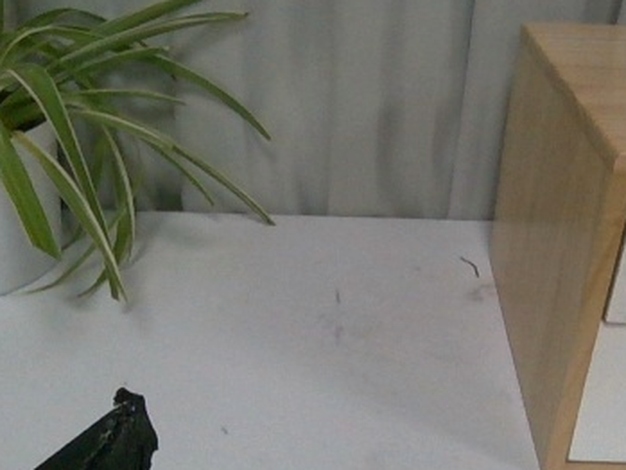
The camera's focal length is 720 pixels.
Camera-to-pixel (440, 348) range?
~53.3 cm

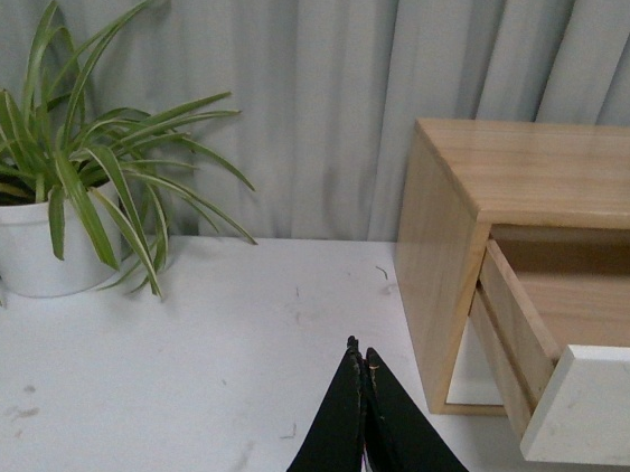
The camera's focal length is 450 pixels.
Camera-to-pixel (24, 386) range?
~42.4 cm

